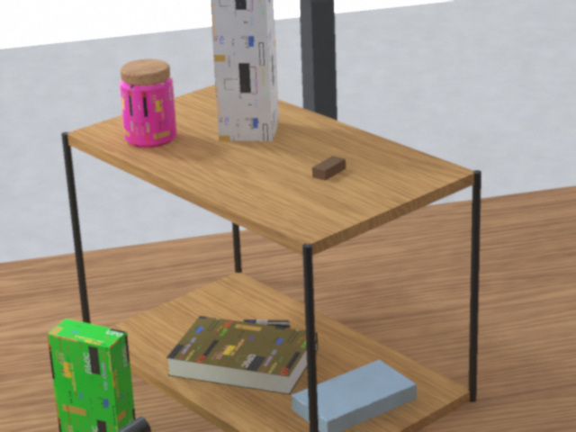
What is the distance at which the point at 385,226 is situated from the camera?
2.325 meters

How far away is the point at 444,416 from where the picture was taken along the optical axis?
5.955ft

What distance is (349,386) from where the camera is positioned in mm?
1816

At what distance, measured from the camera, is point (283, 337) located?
6.318ft

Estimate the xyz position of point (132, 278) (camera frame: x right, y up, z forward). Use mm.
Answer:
(-240, -97, 2192)

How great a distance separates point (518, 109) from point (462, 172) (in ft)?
11.314

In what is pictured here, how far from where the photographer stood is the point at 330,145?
180.1cm

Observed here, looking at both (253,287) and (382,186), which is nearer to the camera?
(382,186)

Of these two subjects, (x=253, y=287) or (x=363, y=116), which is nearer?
(x=253, y=287)

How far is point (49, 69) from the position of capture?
18.612 feet

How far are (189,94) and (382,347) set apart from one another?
444 millimetres

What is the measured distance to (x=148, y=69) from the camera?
5.864ft

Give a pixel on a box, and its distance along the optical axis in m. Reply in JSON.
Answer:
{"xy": [356, 396], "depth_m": 1.794}

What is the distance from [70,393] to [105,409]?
50 mm

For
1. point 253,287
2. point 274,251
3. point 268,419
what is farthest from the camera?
point 274,251

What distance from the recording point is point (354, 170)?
5.663 ft

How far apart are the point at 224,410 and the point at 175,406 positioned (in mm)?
79

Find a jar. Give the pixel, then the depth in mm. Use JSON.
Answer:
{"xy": [148, 103], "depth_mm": 1784}

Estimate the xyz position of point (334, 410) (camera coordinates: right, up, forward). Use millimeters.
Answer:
(58, -242, 1767)
